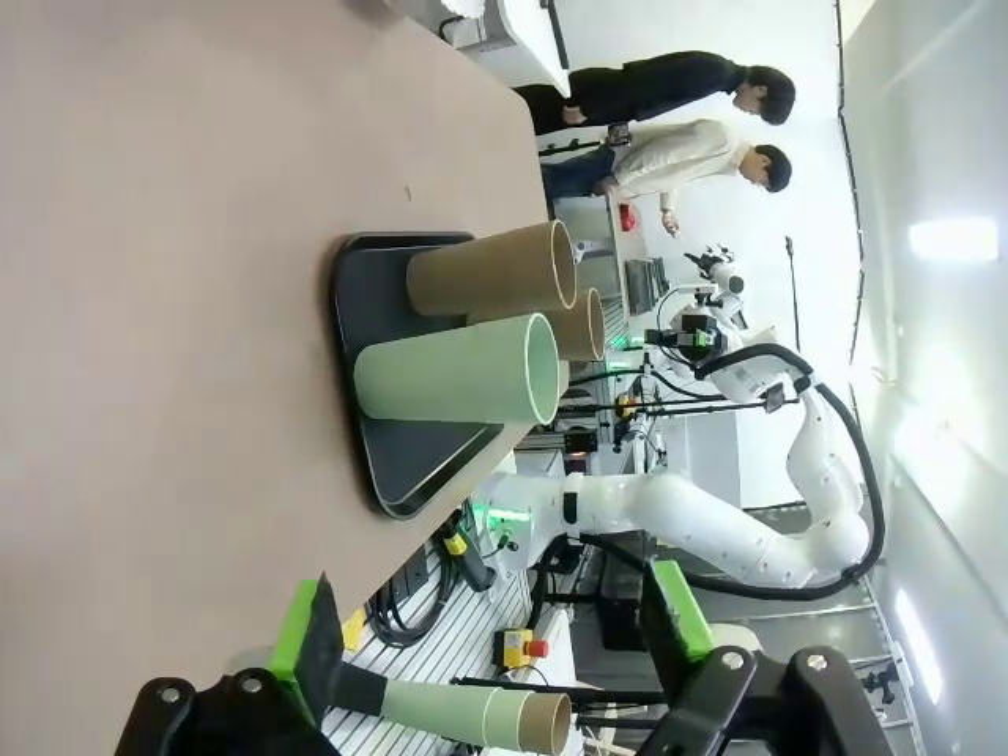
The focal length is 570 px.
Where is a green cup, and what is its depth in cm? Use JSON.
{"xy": [459, 370], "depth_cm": 42.3}
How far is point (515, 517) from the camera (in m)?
1.02
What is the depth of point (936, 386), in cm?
259.7
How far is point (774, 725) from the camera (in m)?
0.08
